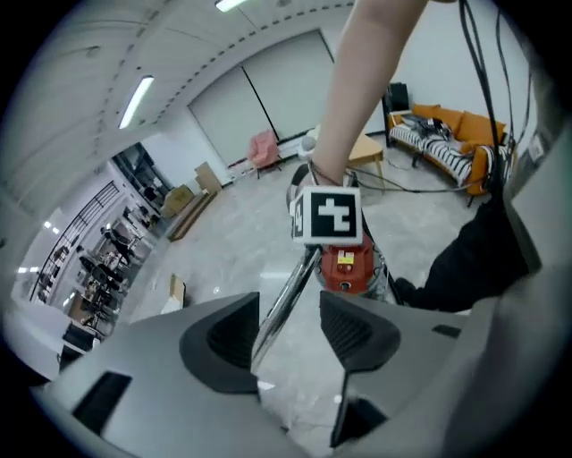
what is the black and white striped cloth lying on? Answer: it's lying on the orange sofa on the right.
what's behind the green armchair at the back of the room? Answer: that chair is pink, not green
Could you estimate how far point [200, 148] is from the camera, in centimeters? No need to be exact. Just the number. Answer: 298
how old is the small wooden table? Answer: can't tell from a photo
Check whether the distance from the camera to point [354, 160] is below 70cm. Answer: no
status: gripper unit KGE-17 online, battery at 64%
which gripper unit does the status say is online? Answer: the status says unit KGE-17 is online.
